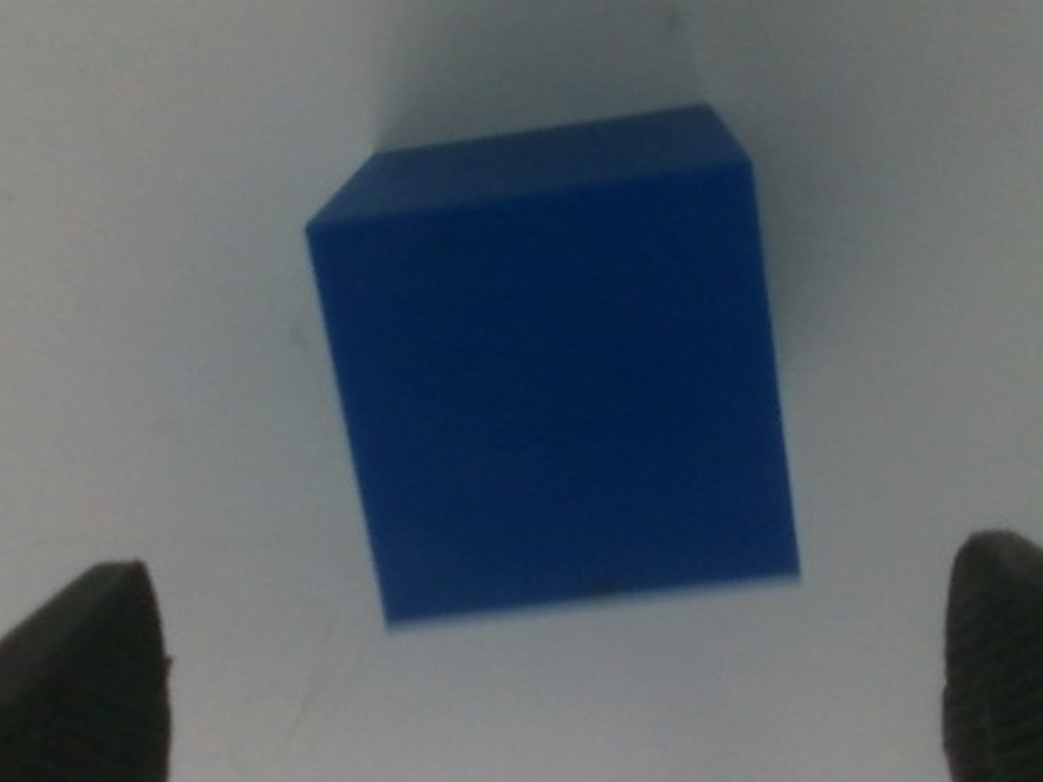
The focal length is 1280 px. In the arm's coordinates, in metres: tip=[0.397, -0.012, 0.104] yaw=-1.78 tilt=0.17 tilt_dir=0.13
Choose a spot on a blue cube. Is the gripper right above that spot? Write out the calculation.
Blue cube: pixel (554, 366)
Going straight down, the gripper lands at: (582, 515)
Offset right in the image ≈ -0.003 m
Offset up in the image ≈ 0.018 m
Image right, in the arm's axes = (cos(yaw), sin(yaw)) = (cos(-1.78), sin(-1.78)) = (-0.208, -0.978)
Image up, in the arm's axes = (-sin(yaw), cos(yaw)) = (0.978, -0.208)
Move = offset right * image right + offset up * image up = -0.003 * (-0.208, -0.978) + 0.018 * (0.978, -0.208) = (0.018, -0.001) m
Goal = tip + move = (0.397, -0.012) + (0.018, -0.001) = (0.415, -0.013) m
Length of the move = sqrt(0.018^2 + (-0.001)^2) = 0.018 m
Lined up (within 0.02 m)? 0.018 < 0.02, so yes
